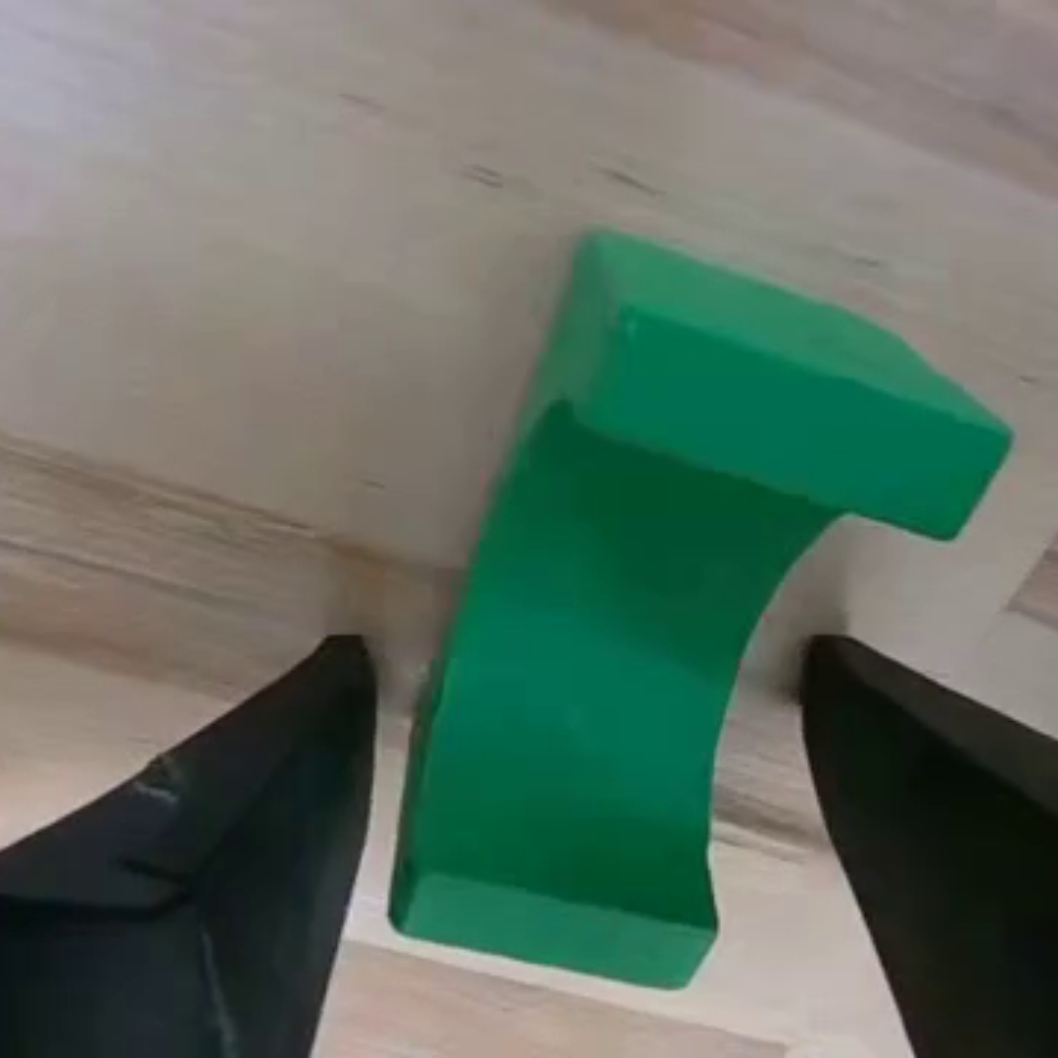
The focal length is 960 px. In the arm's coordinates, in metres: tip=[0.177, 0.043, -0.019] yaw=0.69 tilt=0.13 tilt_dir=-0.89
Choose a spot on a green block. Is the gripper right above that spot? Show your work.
Green block: at (612, 677)
Spot straight below the gripper: (614, 683)
Offset right in the picture: about -0.002 m
Offset up in the picture: about 0.015 m
Picture right, in the arm's axes = (cos(yaw), sin(yaw)) = (cos(0.69), sin(0.69)) = (0.771, 0.637)
Picture up, in the arm's axes = (-sin(yaw), cos(yaw)) = (-0.637, 0.771)
Move = offset right * picture right + offset up * picture up = -0.002 * (0.771, 0.637) + 0.015 * (-0.637, 0.771) = (-0.011, 0.010) m
Goal = tip + move = (0.177, 0.043) + (-0.011, 0.010) = (0.166, 0.053) m
Distance to move = sqrt((-0.011)^2 + 0.010^2) = 0.015 m
Lined up (within 0.02 m)? 0.015 < 0.02, so yes
